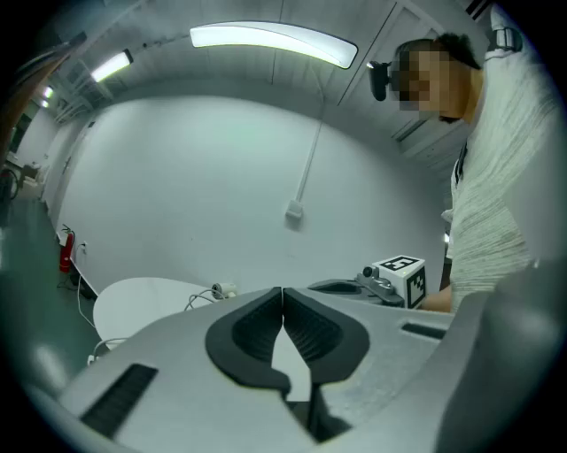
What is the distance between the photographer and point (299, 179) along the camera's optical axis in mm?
842

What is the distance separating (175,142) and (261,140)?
676mm

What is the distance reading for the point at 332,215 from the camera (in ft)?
2.746

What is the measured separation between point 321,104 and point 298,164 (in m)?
0.848

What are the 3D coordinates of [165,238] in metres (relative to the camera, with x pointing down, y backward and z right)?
(0.079, -0.658, -0.717)

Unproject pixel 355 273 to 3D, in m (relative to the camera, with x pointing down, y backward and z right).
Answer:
(0.322, -0.796, 0.483)

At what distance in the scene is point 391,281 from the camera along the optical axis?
6.40 inches

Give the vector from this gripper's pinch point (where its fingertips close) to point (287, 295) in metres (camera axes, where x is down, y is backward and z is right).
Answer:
(0.002, 0.012, -0.004)

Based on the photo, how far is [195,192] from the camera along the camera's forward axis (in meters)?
0.731

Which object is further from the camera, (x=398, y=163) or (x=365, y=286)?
(x=398, y=163)

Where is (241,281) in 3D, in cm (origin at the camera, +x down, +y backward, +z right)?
(31.3, -69.0, -23.0)

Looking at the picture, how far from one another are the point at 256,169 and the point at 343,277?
0.888 metres

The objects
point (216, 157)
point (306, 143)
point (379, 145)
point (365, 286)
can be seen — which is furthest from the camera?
point (379, 145)

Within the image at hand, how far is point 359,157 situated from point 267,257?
1076mm

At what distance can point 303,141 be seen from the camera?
0.906 meters

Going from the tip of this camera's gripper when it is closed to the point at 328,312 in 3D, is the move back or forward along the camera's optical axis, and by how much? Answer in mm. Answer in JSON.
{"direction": "back", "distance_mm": 43}

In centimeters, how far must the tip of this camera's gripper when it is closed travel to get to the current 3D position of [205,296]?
62.4

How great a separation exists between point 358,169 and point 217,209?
1.071m

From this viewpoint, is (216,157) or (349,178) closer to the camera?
(216,157)

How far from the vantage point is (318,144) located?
920 mm

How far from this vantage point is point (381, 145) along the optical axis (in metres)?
1.067

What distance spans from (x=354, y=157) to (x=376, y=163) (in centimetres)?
24.7

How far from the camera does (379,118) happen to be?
1.020 m

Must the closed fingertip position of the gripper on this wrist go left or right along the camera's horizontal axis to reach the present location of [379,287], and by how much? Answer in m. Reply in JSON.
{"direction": "right", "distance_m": 0.139}

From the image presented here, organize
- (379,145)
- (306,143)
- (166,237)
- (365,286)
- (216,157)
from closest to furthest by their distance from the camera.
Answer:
(365,286) < (166,237) < (216,157) < (306,143) < (379,145)

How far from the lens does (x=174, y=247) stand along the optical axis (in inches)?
26.01

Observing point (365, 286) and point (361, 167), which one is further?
point (361, 167)
